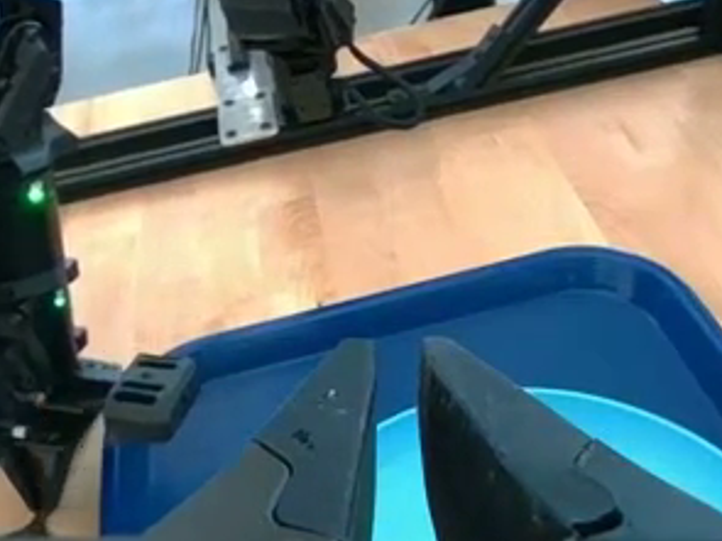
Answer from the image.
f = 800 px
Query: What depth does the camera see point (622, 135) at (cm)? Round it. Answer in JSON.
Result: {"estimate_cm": 63}
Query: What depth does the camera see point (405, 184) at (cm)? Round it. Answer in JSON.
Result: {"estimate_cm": 62}
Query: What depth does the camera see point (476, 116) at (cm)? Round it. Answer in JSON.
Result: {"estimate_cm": 67}
